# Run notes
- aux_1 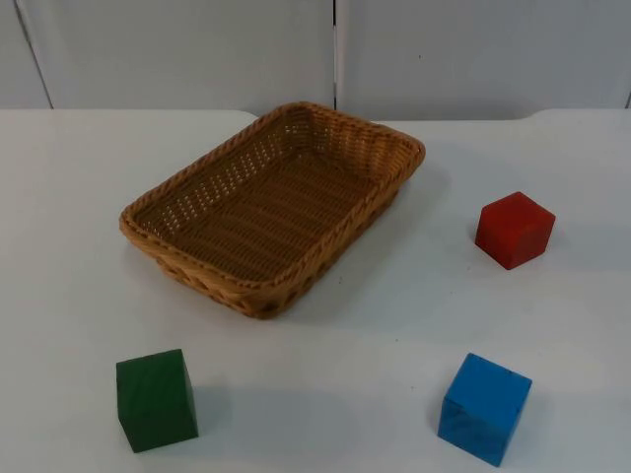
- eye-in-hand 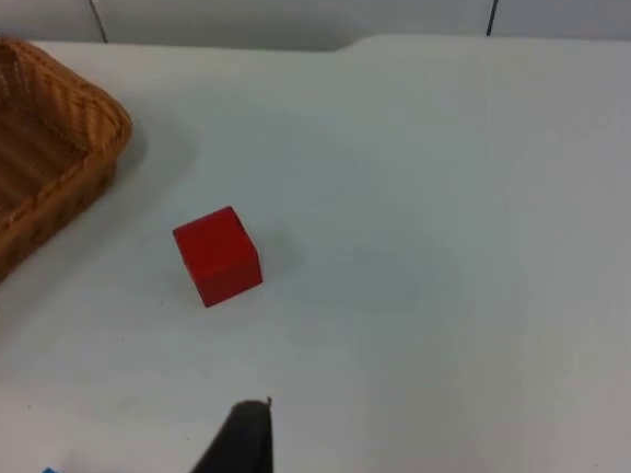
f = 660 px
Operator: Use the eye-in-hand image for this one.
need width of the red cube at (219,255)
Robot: Roughly 5.1 centimetres
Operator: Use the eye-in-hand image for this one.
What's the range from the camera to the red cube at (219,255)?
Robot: Roughly 48.3 centimetres
